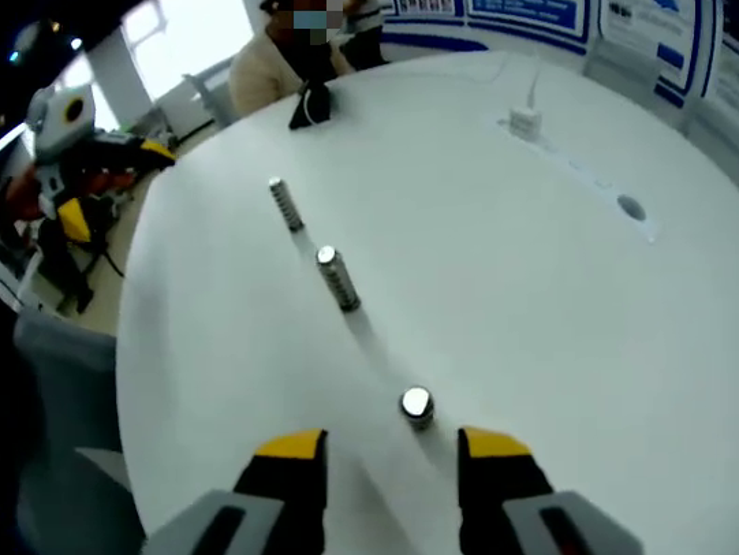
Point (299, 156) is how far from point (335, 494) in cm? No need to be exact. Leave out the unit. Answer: 38
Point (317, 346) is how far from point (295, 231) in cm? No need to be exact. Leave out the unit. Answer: 12
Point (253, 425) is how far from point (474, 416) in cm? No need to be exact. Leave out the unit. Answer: 15
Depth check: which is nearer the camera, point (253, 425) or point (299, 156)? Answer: point (253, 425)
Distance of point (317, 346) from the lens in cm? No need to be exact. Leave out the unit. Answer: 20
